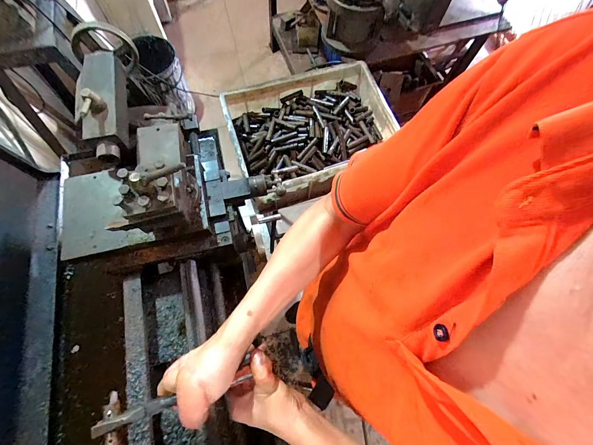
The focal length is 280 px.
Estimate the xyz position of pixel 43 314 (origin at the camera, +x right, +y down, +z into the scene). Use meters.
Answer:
(-0.541, 0.198, 0.603)

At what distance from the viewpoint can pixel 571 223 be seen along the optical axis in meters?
0.136

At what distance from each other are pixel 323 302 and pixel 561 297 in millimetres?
285

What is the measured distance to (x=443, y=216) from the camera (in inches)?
7.69

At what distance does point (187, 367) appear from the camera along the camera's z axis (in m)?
0.308

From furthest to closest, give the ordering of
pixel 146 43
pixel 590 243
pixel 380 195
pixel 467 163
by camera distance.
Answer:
pixel 146 43 → pixel 380 195 → pixel 467 163 → pixel 590 243

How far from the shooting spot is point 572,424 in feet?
0.458

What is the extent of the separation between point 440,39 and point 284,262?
1070mm

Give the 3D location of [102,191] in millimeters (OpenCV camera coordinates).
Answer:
(-331, -53, 480)

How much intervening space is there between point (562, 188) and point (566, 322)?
66 mm

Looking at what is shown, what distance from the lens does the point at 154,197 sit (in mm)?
381

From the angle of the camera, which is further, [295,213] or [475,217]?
[295,213]

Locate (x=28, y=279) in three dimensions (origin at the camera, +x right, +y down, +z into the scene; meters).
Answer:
(-0.590, 0.124, 0.620)

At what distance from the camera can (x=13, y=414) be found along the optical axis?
0.510 metres

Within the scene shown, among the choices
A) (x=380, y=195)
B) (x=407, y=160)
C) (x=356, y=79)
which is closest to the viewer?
(x=407, y=160)

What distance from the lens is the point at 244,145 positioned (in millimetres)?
860

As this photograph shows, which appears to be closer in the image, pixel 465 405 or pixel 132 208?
pixel 465 405

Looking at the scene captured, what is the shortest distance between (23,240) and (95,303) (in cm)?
20.5

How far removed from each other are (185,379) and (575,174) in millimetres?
349

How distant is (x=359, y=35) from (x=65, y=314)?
116.0 cm

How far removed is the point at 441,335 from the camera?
0.184 meters

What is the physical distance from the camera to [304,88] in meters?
0.905

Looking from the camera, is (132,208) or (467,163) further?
(132,208)
